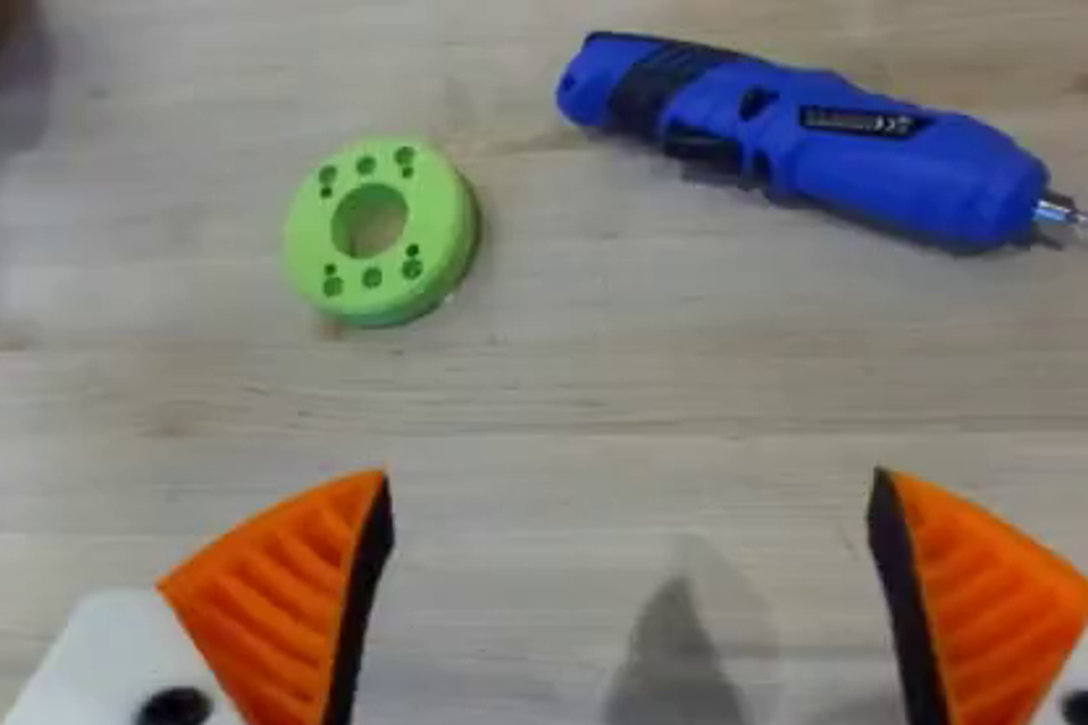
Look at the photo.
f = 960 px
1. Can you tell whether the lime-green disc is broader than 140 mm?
nope
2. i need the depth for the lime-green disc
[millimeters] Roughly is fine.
450 mm
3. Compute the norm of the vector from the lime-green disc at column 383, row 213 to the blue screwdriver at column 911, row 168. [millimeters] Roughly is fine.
239 mm
